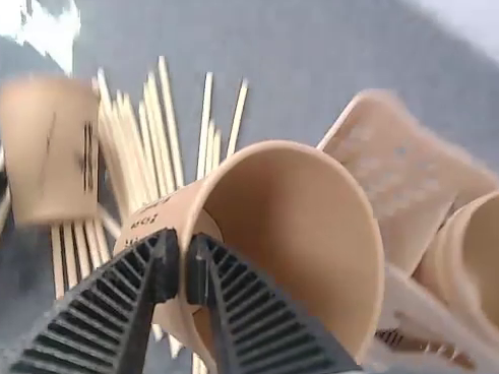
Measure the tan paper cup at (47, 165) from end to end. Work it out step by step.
Real span ~ 9.3 cm
Endpoints: (47, 77), (47, 222)
Span in pixels = 222 - 77 = 145 px
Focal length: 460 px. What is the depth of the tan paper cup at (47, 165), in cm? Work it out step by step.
Depth = focal length * real span / span in pixels = 460 * 9.3 / 145 = 29.5 cm
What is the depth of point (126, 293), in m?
0.109
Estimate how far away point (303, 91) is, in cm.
41.0
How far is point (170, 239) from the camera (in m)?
0.129
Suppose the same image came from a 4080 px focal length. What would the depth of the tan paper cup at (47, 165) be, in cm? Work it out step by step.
Depth = focal length * real span / span in pixels = 4080 * 9.3 / 145 = 261.7 cm
